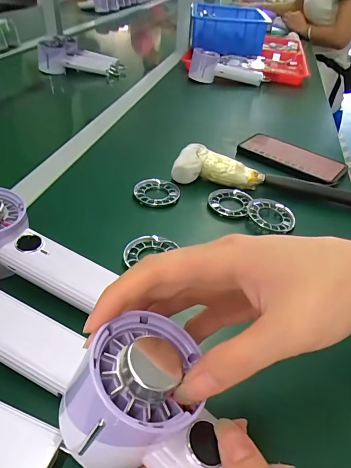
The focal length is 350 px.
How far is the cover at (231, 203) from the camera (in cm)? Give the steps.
Edge pixels: (207, 200), (252, 200)
True span parallel to the image plane ≈ 5.5 cm
Span in the image = 252 - 207 = 45 px
Distance = focal length * true span / span in the image = 350 * 5.5 / 45 = 42.8 cm
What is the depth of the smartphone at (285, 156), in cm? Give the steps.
Edge pixels: (240, 142), (341, 179)
True span parallel to the image plane ≈ 16.2 cm
Span in the image = sqrt((341 - 240)^2 + (179 - 142)^2) = 108 px
Distance = focal length * true span / span in the image = 350 * 16.2 / 108 = 52.5 cm
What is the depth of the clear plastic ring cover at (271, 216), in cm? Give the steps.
Edge pixels: (247, 205), (294, 228)
True span parallel to the image plane ≈ 6.1 cm
Span in the image = sqrt((294 - 247)^2 + (228 - 205)^2) = 52 px
Distance = focal length * true span / span in the image = 350 * 6.1 / 52 = 41.1 cm
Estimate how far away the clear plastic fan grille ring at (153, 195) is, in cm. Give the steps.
Edge pixels: (133, 192), (180, 192)
True span parallel to the image plane ≈ 5.9 cm
Span in the image = 180 - 133 = 47 px
Distance = focal length * true span / span in the image = 350 * 5.9 / 47 = 43.9 cm
